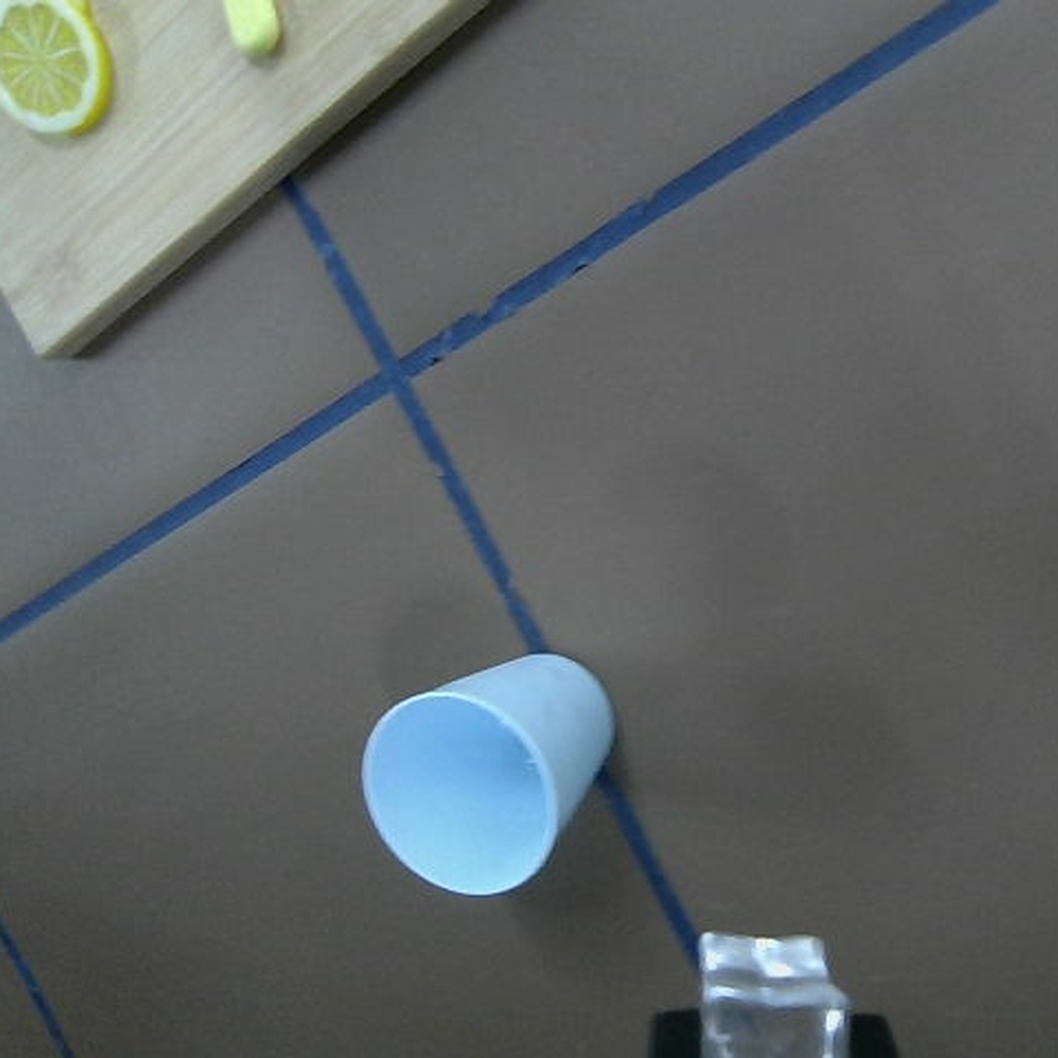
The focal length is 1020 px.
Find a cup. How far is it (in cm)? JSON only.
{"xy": [477, 765], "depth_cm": 42.5}
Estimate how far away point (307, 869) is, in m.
0.499
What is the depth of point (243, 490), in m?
0.472
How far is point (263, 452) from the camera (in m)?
0.465
